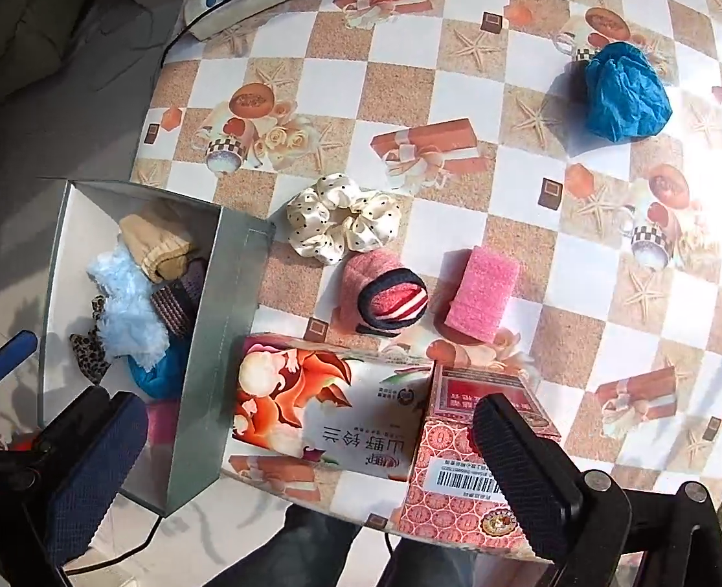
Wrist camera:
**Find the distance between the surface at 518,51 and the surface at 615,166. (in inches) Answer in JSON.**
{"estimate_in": 5.5}

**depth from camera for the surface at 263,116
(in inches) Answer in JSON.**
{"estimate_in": 14.4}

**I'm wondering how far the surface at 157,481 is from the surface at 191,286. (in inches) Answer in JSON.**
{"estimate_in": 8.3}

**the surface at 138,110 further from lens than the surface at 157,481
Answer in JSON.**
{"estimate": true}

